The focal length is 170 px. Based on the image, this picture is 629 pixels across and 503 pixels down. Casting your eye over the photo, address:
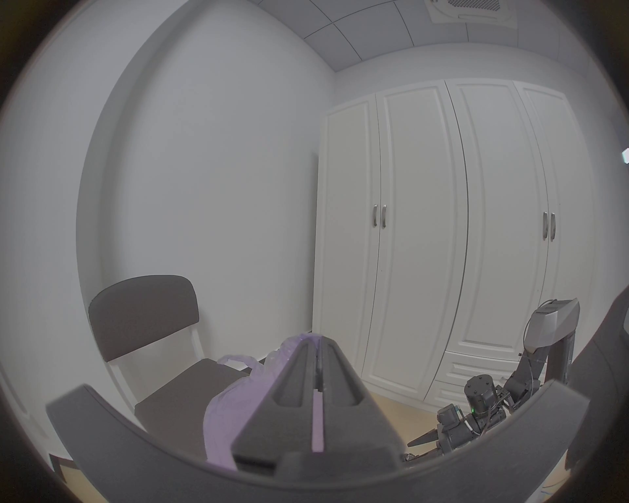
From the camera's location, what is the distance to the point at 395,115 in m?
0.680

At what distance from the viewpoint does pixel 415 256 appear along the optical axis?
2.290 feet

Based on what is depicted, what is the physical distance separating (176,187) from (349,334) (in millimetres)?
1159

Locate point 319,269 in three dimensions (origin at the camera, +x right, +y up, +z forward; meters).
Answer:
(0.029, -0.098, 1.033)

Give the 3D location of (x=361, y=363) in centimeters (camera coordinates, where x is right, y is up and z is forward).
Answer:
(27.9, -65.7, 88.5)

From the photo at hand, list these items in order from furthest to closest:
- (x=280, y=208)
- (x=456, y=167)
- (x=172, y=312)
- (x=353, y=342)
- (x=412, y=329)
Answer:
(x=280, y=208), (x=353, y=342), (x=412, y=329), (x=456, y=167), (x=172, y=312)

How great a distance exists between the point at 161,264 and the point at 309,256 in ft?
3.220

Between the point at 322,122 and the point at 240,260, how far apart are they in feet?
3.322

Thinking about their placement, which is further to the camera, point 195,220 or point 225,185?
point 225,185

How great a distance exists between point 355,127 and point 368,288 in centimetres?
89.6

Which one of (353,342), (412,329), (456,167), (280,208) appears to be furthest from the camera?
(280,208)

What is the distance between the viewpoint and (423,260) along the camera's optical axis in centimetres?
67.9

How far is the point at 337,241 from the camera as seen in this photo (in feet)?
3.107

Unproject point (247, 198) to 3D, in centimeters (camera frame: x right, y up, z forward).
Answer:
(-37.0, 30.0, 87.5)

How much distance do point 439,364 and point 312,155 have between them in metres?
1.604

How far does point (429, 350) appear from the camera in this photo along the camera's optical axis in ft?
2.143

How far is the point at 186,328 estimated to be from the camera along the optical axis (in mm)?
643

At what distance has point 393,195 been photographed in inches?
29.16

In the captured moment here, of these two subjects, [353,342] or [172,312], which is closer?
[172,312]

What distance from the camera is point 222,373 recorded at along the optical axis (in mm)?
499

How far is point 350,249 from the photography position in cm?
90.4

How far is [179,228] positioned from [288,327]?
3.221 feet

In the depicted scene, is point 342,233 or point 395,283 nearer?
point 395,283
